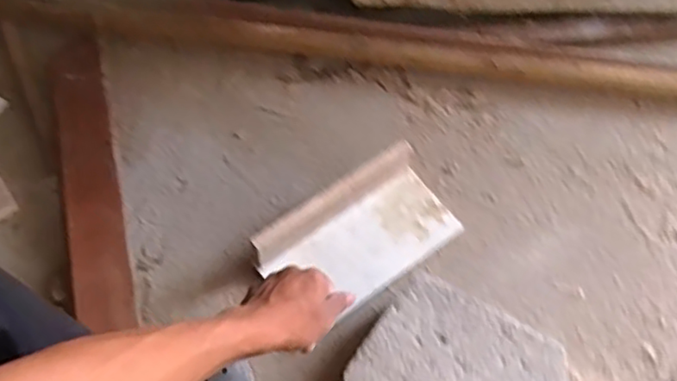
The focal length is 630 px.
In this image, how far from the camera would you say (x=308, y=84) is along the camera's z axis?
1032 mm

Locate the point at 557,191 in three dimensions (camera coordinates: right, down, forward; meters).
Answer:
(0.333, 0.002, 0.951)

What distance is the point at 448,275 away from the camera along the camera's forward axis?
2.855ft

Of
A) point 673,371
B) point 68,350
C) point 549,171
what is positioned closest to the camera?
point 68,350

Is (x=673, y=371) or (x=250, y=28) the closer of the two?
(x=673, y=371)

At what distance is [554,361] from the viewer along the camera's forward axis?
2.442 feet

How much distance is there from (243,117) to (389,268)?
0.34m

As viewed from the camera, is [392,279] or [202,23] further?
[202,23]

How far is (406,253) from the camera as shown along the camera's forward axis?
0.87 m

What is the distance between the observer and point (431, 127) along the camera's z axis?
3.270 feet

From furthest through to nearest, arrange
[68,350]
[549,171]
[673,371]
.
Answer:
1. [549,171]
2. [673,371]
3. [68,350]

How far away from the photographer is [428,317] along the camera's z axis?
0.77 meters

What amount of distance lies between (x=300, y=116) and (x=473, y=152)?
0.916 ft

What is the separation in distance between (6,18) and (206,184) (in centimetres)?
42.3

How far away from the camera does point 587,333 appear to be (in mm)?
843

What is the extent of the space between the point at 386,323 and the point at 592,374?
0.941 ft

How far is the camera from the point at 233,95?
101.3cm

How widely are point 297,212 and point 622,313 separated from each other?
0.47 m

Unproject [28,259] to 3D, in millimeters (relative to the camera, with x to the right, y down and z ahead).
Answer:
(-419, 93, 853)

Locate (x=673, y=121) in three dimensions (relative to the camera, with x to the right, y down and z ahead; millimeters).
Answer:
(540, -110, 1007)

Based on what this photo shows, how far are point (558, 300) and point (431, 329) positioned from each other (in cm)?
21.7

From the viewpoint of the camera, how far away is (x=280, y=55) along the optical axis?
3.429 ft

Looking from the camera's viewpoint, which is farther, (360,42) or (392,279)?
(360,42)
